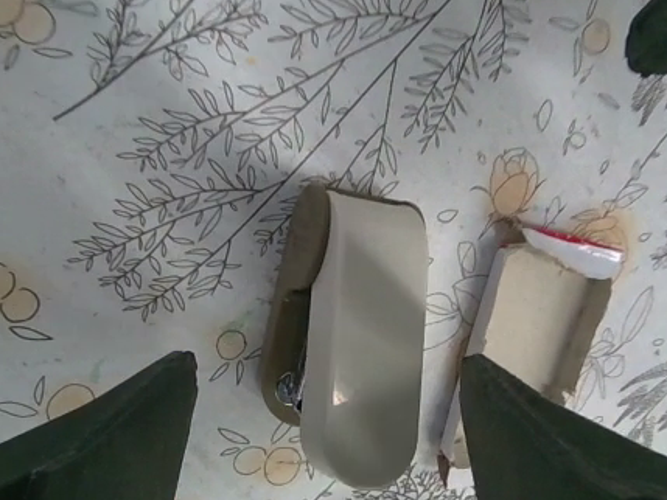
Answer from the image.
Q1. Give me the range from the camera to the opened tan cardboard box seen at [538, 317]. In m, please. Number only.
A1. 0.187

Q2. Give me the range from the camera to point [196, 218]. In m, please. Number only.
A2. 0.150

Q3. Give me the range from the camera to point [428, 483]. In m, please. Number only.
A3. 0.191

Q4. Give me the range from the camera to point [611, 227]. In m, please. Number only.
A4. 0.188

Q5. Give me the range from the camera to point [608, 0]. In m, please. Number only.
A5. 0.170

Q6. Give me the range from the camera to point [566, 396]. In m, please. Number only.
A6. 0.194

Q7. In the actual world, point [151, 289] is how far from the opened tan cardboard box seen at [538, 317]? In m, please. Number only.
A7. 0.116

